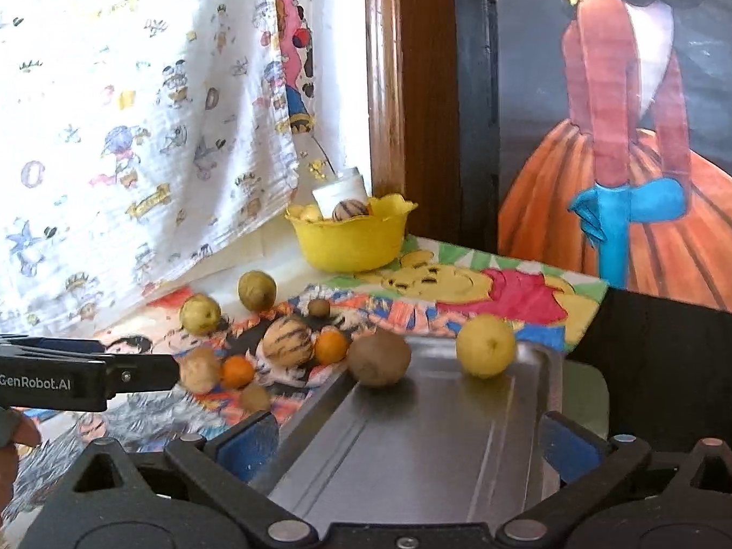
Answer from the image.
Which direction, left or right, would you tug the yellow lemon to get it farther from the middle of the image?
right
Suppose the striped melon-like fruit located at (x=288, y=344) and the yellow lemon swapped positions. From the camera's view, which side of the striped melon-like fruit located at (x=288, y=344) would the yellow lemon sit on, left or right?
left
